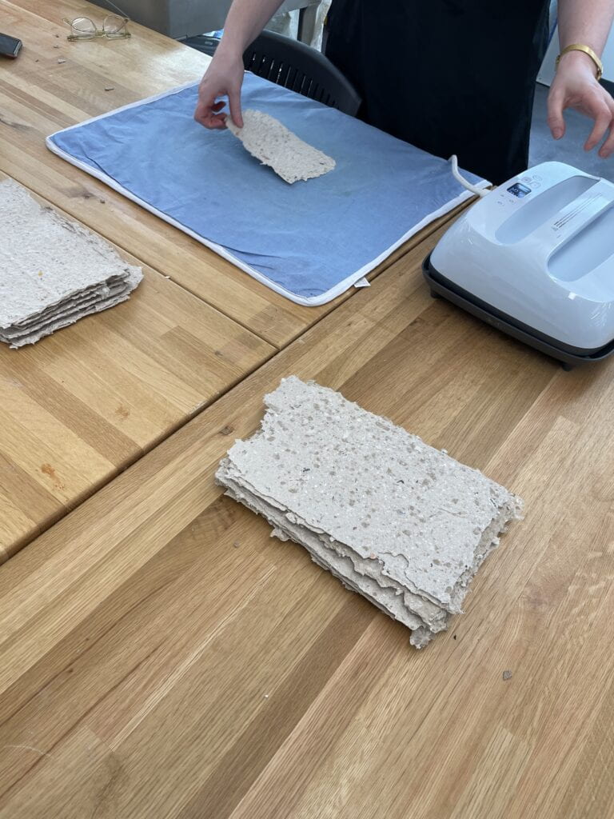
real length of the eyeglasses: 0.12 m
measured distance the blue ironing mat at column 257, row 198 to the eyeglasses at column 93, row 30: 0.73 m
the eyeglasses depth value: 1.96 m
